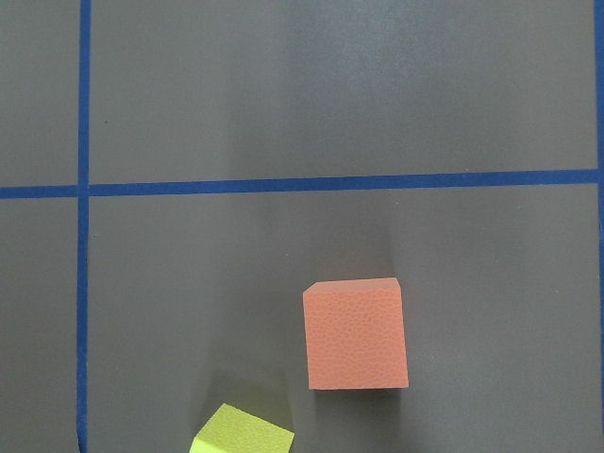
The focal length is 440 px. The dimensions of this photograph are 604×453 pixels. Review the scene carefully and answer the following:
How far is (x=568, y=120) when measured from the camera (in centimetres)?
30.8

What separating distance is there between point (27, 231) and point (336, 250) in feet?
0.868

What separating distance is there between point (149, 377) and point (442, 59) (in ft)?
1.104

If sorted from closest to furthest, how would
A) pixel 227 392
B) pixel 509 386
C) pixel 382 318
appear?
pixel 382 318
pixel 509 386
pixel 227 392

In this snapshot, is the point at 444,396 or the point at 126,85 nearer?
the point at 444,396

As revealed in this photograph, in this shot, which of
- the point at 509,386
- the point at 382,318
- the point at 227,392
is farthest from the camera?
the point at 227,392

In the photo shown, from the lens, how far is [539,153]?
31.1cm

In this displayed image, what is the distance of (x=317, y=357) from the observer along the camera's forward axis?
0.886 ft

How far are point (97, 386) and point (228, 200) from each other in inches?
7.47

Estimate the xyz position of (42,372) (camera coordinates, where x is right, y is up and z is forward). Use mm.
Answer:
(-220, -125, 368)

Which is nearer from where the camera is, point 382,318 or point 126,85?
point 382,318

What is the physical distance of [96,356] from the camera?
36.0cm

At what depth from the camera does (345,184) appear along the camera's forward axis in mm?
332

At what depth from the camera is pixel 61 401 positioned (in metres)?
0.365

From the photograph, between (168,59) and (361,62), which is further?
(168,59)

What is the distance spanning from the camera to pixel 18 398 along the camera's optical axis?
0.371 metres

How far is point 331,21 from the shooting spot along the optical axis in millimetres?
334

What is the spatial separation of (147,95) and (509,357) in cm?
34.4

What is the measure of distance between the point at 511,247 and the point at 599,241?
5.9 cm

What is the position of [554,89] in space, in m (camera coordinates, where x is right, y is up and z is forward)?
(0.180, 0.097, 0.310)

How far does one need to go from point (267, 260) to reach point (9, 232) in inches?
9.01

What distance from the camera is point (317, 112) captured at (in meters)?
0.335

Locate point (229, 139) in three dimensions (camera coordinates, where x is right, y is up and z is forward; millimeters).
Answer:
(-58, 68, 346)
